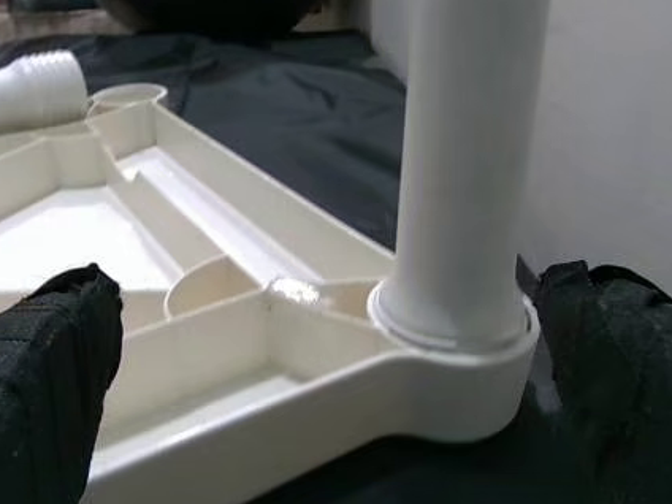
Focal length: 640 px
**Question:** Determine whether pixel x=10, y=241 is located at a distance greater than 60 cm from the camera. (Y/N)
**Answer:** N

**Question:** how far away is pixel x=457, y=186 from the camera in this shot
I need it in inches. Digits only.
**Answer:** 7

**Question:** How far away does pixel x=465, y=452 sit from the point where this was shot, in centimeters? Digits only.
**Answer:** 20

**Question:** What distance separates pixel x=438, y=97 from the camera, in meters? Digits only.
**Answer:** 0.17

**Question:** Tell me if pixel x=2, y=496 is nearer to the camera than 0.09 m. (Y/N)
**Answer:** Y

